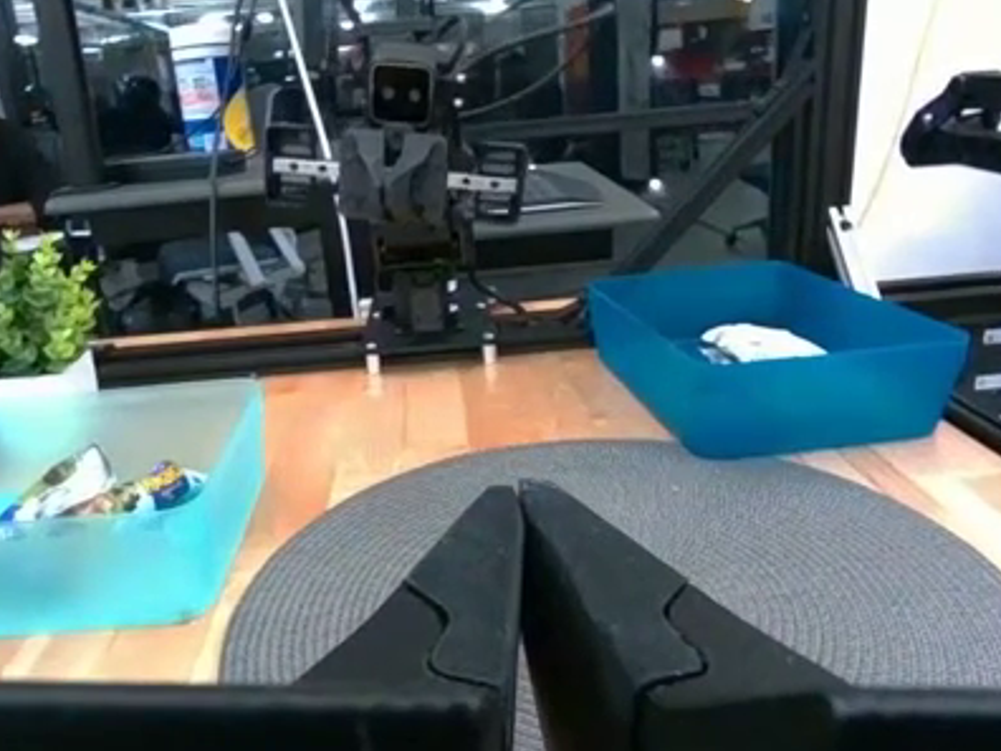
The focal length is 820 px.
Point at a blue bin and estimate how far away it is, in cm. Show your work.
Pixel: (863, 395)
Edges: (616, 372), (965, 337)
Size in pixels = sqrt((965 - 616)^2 + (372 - 337)^2) = 351 px
True size ≈ 23.9 cm
Depth = focal length * true size / size in pixels = 820 * 23.9 / 351 = 55.8 cm
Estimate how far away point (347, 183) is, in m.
0.571
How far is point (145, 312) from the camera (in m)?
1.114
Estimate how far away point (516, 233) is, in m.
1.062
